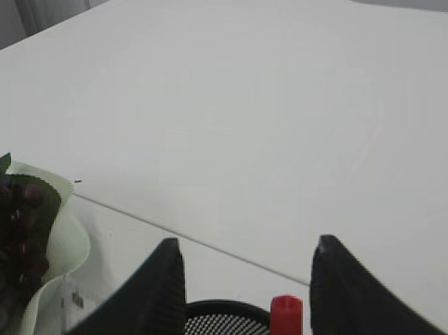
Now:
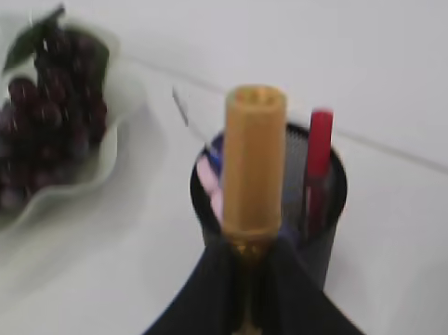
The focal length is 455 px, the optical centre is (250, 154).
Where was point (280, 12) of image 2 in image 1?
[265, 148]
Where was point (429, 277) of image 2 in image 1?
out of view
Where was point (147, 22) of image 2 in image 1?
[121, 161]
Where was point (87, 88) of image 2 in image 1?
[24, 243]
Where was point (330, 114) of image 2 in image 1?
[296, 296]
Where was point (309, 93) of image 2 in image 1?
[296, 241]
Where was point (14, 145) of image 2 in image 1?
out of view
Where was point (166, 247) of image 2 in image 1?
out of view
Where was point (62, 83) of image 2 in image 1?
out of view
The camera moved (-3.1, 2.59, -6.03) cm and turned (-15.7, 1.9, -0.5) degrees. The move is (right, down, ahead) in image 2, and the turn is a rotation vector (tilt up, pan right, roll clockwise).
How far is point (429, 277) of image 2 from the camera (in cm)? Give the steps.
Same point in image 1: out of view, so can't triangulate
Estimated depth ≈ 30.7 cm
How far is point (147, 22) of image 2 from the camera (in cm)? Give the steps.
Same point in image 1: (121, 161)
Lens distortion: small
Corrected for the turn = (121, 161) rotated by (15.7, -1.9, 0.5) degrees = (100, 32)
Parallax in x = 100 - 147 = -47 px
Pixels from centre = 100 - 250 = -150 px
Depth = (focal length · move right - pixels from centre · move ahead) / parallax = (455 · (-3.1) - (-150) · (-6.03)) / (-47) = (-1410.5 - 904.5) / (-47) = -2315 / (-47) = 49.3 cm
